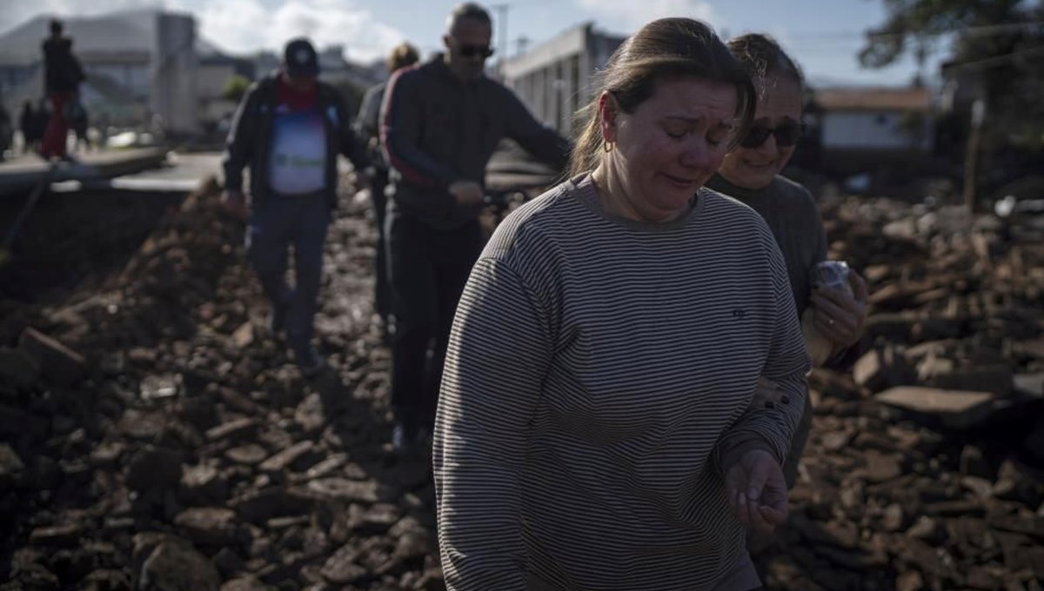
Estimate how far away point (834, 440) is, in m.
6.035
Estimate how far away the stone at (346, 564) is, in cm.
429.7
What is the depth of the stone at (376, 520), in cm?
469.9
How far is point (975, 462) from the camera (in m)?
5.613
